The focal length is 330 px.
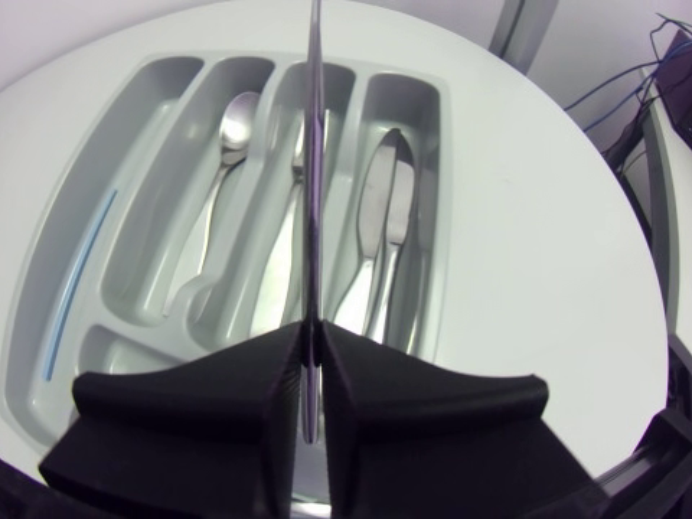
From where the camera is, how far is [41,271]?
0.167m

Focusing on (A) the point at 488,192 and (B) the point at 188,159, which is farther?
(A) the point at 488,192

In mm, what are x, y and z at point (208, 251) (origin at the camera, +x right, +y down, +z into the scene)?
(-87, -5, 196)

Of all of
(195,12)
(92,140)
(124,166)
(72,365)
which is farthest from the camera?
(195,12)

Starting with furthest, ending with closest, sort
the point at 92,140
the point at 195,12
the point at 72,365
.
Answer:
the point at 195,12
the point at 92,140
the point at 72,365

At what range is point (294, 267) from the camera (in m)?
0.214

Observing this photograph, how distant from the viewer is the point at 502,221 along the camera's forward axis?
246mm

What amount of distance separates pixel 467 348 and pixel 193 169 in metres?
0.244

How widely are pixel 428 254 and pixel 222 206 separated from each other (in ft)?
0.498

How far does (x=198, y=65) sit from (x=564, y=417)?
1.372 ft

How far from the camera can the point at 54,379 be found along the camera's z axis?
166 mm

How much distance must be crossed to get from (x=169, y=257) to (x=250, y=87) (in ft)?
0.520

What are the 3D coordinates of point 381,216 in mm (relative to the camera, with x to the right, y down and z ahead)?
(25, -29, 227)

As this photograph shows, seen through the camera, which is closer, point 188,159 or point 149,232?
point 149,232

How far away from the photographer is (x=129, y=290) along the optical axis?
18.3 cm

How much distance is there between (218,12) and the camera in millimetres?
366

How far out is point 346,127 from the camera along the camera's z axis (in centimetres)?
21.1

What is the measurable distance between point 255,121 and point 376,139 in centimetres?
10.3

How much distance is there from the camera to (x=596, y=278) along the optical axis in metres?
0.232

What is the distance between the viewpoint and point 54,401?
160 millimetres

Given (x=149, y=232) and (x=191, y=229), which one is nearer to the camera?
(x=149, y=232)

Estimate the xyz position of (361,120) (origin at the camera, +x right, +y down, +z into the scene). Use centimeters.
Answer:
(1.2, -9.6, 21.4)

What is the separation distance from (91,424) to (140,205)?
18.4cm
